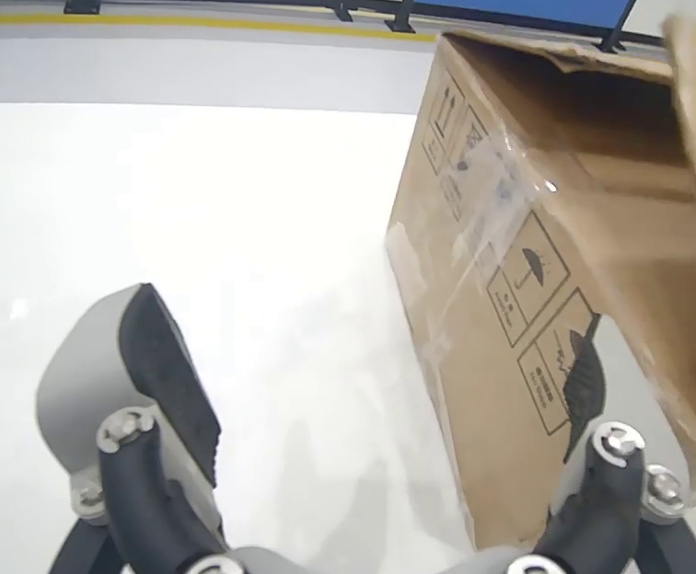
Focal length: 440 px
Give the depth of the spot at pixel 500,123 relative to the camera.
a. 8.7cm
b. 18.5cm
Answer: b
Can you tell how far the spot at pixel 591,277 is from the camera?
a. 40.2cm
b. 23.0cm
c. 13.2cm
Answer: c
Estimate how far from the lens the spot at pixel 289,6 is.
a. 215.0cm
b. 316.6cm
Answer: a
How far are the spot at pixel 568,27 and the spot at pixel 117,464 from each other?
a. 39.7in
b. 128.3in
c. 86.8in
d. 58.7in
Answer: b
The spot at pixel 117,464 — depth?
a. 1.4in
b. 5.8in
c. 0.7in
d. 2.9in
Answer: d
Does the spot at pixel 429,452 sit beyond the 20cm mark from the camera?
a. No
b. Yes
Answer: b
